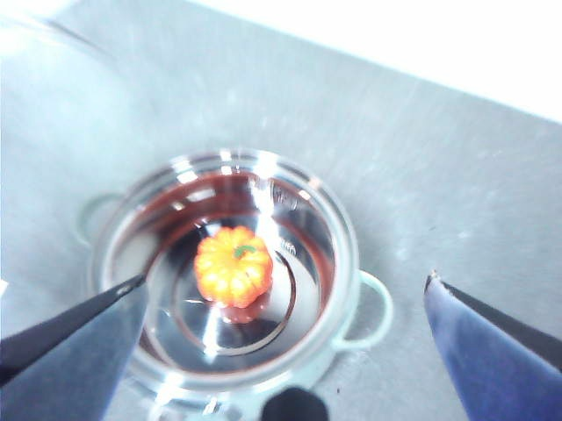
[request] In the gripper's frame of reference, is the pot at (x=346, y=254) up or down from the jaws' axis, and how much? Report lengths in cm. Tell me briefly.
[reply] The gripper should go 9.4 cm down.
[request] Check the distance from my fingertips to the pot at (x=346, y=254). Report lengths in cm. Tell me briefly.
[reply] Looks like 22.7 cm.
